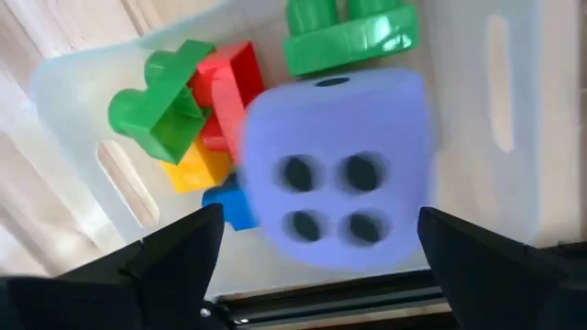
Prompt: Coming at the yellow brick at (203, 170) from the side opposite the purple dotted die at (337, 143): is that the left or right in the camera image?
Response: Left

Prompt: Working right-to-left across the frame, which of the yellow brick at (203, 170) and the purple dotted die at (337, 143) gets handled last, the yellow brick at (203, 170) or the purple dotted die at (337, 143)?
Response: The yellow brick

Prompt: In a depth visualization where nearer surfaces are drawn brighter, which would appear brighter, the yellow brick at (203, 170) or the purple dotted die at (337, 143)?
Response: The purple dotted die

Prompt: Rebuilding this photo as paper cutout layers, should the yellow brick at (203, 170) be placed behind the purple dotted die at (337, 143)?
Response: Yes

